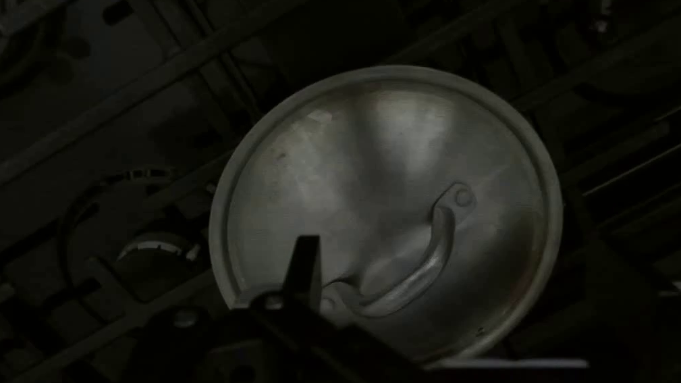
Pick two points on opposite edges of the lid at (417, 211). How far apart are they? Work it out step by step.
Real size: about 18.7 cm
Opposite edges: (231, 159), (556, 251)
Apparent size = sqrt((556 - 231)^2 + (251 - 159)^2) = 338 px
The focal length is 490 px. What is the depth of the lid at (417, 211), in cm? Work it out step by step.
Distance from the camera = focal length * real size / apparent size = 490 * 18.7 / 338 = 27.1 cm
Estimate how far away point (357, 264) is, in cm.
28.1
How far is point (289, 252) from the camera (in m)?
0.280
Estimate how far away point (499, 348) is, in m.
0.319
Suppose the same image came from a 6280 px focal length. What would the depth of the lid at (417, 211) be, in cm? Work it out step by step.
Distance from the camera = focal length * real size / apparent size = 6280 * 18.7 / 338 = 347.4 cm
